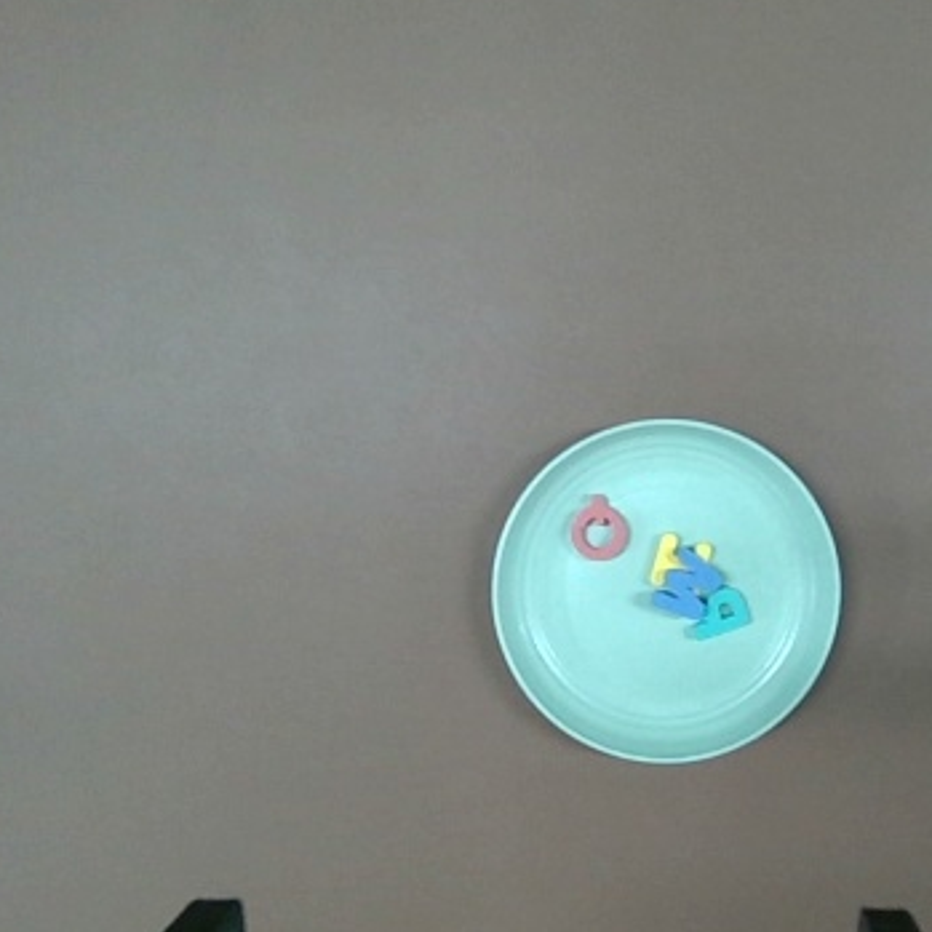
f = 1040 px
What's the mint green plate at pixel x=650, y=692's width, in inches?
Probably around 7.8 in.
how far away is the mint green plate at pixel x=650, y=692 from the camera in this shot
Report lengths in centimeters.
I'd estimate 62.0 cm.
